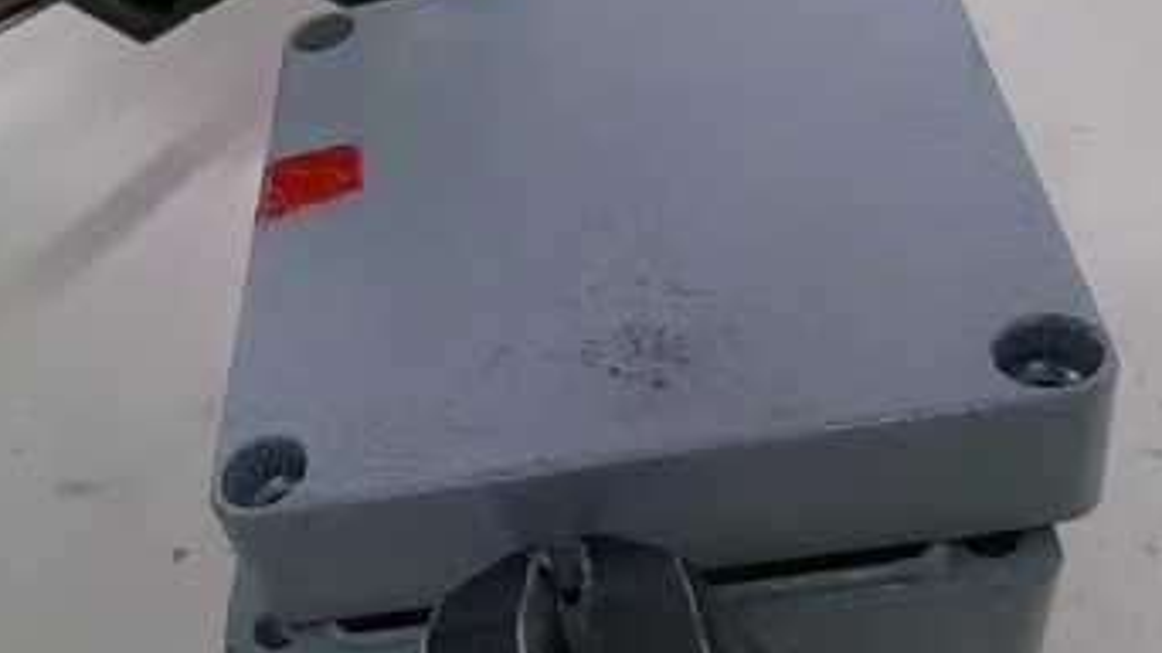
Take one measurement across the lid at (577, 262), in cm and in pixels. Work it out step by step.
Actual size ≈ 6.6 cm
Edges: (241, 306), (1046, 203)
Apparent size = sqrt((1046 - 241)^2 + (306 - 203)^2) = 812 px
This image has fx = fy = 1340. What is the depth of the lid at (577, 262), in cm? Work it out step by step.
Depth = focal length * actual size / apparent size = 1340 * 6.6 / 812 = 10.9 cm
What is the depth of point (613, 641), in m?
0.09
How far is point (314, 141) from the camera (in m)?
0.13
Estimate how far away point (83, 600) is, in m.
0.18
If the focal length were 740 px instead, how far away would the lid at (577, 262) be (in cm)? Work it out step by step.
Depth = focal length * actual size / apparent size = 740 * 6.6 / 812 = 6.0 cm
